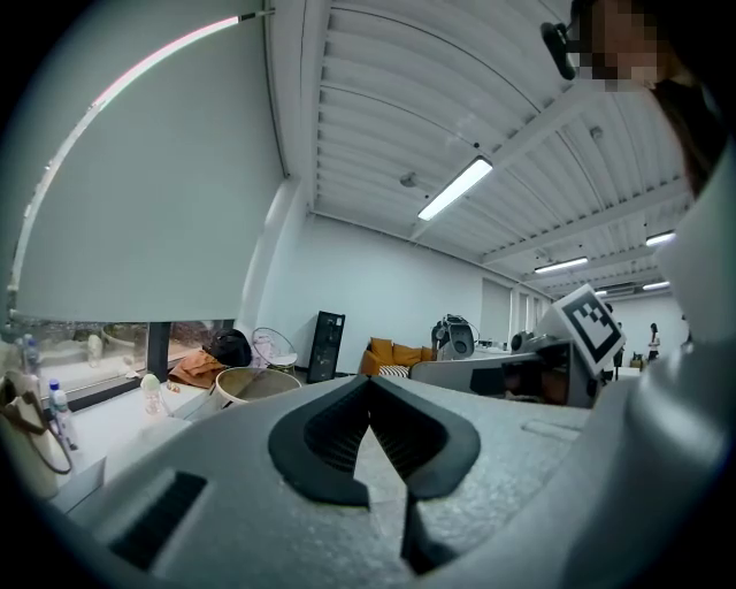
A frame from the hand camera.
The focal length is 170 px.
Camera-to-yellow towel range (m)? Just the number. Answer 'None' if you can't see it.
None

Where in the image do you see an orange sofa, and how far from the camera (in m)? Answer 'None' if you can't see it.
(391, 351), 2.88 metres

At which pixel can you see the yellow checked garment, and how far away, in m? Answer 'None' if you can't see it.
None

